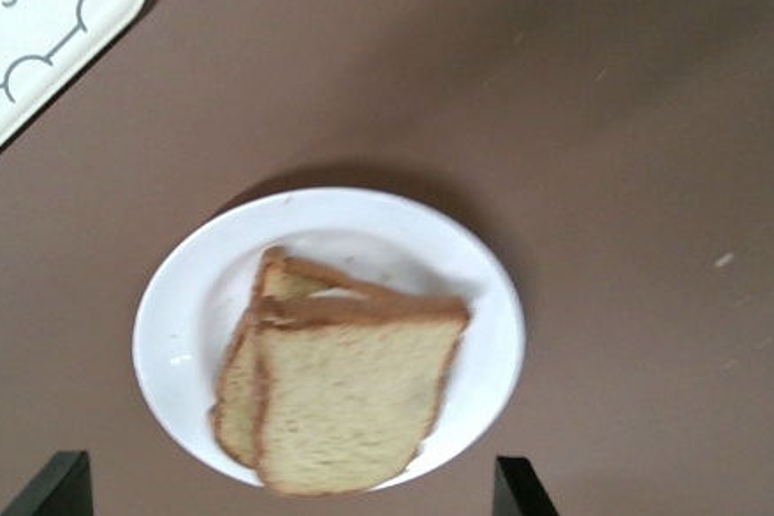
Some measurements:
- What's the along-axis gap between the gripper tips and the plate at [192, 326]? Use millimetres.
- 237 mm
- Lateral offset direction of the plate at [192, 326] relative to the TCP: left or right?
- left
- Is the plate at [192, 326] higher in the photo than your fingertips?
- yes
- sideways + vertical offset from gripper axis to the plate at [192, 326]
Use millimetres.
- left 76 mm, down 28 mm
